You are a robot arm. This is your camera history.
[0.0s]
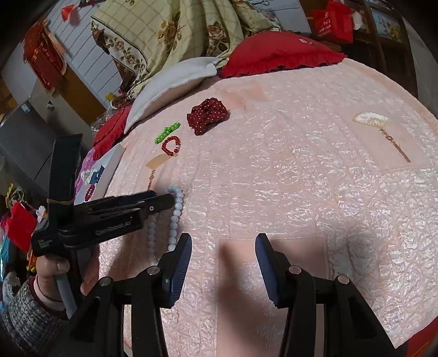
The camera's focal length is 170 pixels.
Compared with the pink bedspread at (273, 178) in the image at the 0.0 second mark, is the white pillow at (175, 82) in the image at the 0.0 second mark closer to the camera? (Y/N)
N.
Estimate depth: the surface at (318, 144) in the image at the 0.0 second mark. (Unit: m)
0.173
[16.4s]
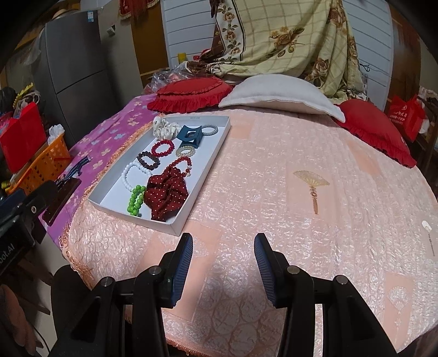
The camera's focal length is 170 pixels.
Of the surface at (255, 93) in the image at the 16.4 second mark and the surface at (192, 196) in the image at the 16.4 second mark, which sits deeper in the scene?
surface at (255, 93) in the image at the 16.4 second mark
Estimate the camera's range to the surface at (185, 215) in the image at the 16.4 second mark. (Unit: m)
0.239
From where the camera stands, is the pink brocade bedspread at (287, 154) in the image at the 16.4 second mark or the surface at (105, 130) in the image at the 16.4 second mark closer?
pink brocade bedspread at (287, 154) in the image at the 16.4 second mark
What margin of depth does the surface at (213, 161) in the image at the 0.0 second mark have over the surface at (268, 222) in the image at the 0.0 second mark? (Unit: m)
0.082
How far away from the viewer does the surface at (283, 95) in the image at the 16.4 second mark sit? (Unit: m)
0.441
